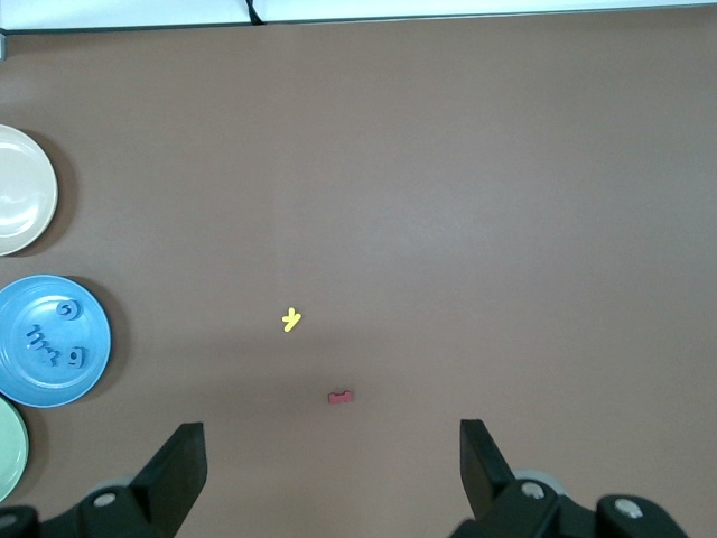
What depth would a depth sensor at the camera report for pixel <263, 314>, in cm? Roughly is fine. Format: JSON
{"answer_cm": 66}

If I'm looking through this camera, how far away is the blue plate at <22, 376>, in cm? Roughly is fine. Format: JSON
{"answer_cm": 66}

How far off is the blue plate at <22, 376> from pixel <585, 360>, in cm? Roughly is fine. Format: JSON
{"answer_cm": 86}

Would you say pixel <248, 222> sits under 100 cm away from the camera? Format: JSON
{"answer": true}

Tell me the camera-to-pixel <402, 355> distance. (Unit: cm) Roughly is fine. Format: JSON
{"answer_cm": 66}

